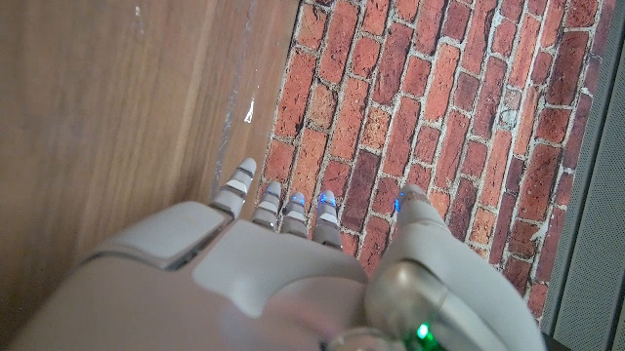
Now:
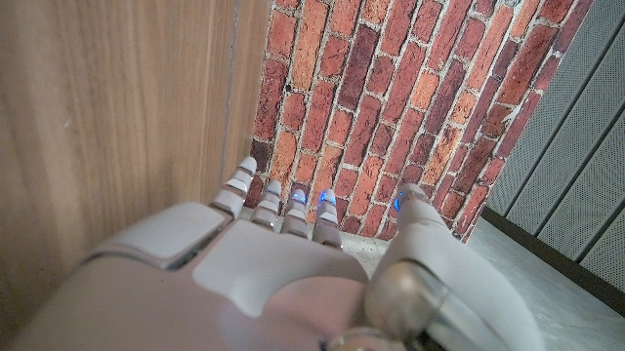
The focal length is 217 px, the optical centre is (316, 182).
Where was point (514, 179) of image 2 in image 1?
[547, 287]
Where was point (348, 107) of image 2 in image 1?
[353, 230]
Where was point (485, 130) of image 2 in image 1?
[514, 248]
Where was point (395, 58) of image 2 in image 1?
[401, 179]
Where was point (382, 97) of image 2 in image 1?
[390, 218]
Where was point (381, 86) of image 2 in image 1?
[388, 206]
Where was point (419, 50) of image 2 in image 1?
[424, 170]
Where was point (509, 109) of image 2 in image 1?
[535, 226]
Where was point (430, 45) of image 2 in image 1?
[434, 165]
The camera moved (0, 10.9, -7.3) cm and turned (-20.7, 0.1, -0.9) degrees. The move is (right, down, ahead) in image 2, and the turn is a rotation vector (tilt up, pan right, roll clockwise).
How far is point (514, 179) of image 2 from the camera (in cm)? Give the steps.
Match in image 1: (547, 287)
Lens distortion: small, but non-square pixels can throw off triangulation
Depth ≈ 133.9 cm
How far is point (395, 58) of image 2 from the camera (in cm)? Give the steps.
Match in image 1: (401, 179)
Lens distortion: small, but non-square pixels can throw off triangulation
Depth ≈ 57.2 cm
